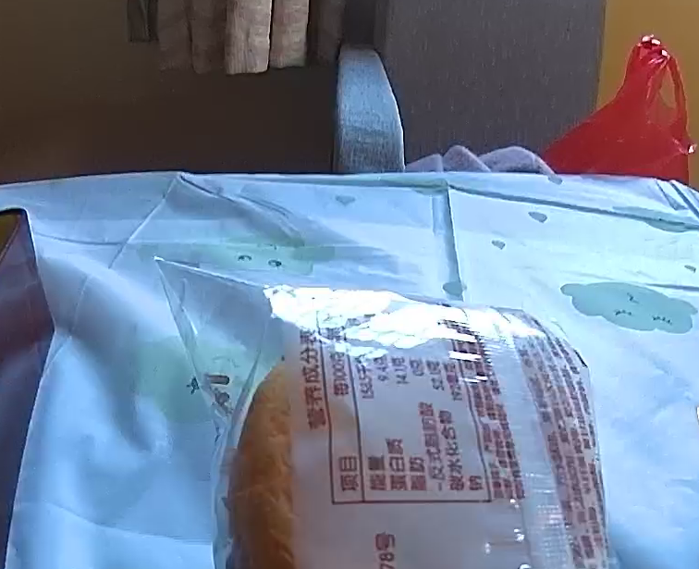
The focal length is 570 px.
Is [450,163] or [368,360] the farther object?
[450,163]

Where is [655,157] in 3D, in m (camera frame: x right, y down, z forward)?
(0.321, -0.151, 0.541)

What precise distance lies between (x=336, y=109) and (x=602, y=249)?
0.364 meters

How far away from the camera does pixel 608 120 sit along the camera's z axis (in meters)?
0.586

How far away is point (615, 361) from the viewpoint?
8.15 inches

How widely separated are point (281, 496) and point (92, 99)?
1343mm

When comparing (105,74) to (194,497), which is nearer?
(194,497)

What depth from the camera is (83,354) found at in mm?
203

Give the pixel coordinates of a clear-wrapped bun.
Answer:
(406,538)

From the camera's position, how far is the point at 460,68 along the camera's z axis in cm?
89.3

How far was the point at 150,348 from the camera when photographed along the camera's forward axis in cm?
20.6

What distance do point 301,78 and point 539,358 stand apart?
115.7cm

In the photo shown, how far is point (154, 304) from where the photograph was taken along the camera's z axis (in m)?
0.231

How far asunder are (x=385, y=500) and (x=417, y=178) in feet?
0.969

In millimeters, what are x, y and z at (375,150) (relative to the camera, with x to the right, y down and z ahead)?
(22, -126, 521)

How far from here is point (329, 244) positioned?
0.277m

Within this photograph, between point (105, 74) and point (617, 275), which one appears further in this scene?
point (105, 74)

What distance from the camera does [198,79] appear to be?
116.3cm
